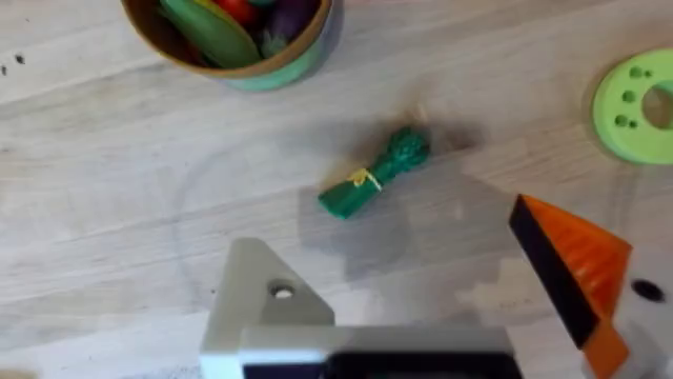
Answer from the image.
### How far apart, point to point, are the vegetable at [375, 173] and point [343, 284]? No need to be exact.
10 cm

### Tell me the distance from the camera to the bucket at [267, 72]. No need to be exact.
25 cm

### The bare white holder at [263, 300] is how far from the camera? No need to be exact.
11 cm

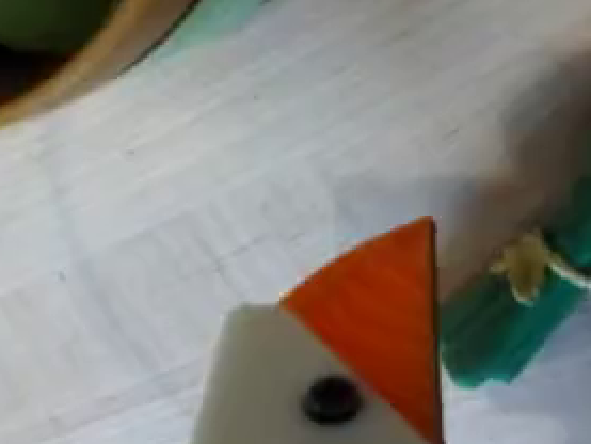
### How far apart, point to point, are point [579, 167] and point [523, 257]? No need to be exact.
3 cm

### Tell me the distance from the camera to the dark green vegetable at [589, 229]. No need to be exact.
19 cm

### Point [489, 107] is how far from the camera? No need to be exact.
21 cm

